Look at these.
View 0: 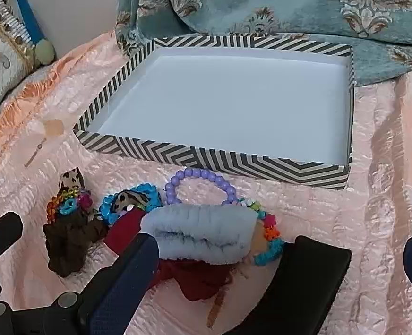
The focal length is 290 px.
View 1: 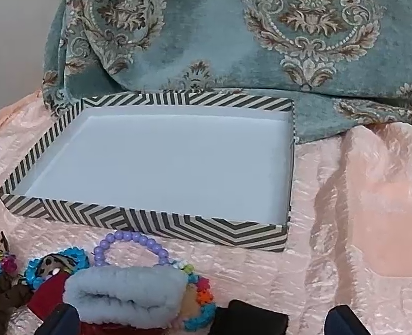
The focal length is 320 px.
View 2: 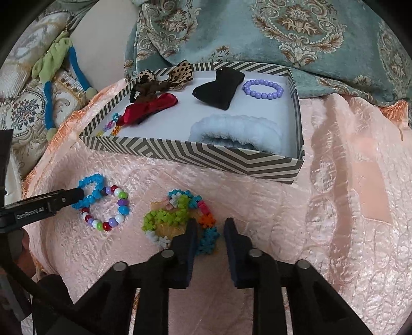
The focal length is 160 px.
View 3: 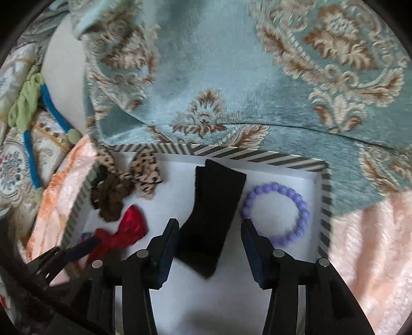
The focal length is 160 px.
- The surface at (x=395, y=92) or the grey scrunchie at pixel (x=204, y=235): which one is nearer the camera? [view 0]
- The grey scrunchie at pixel (x=204, y=235).
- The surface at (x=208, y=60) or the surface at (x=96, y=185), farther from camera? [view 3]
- The surface at (x=96, y=185).
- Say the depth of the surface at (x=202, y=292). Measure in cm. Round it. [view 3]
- Approx. 13 cm.
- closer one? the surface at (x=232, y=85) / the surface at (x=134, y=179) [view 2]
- The surface at (x=134, y=179).
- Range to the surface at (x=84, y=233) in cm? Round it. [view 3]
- Approx. 19 cm.
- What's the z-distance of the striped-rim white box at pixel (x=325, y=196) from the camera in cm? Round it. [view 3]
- Approx. 11 cm.
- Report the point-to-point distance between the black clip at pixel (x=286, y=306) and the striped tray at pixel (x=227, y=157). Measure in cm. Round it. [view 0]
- Approx. 14 cm.
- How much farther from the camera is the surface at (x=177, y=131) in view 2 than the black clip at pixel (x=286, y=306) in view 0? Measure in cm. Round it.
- 3 cm.
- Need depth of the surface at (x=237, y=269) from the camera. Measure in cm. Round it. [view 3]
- Approx. 13 cm.
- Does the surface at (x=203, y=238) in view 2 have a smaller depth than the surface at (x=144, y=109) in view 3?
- Yep.
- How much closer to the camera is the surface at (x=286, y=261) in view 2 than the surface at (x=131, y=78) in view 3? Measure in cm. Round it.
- 11 cm.
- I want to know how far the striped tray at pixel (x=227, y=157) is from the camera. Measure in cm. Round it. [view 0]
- Approx. 27 cm.
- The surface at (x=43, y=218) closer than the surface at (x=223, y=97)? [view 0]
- Yep.
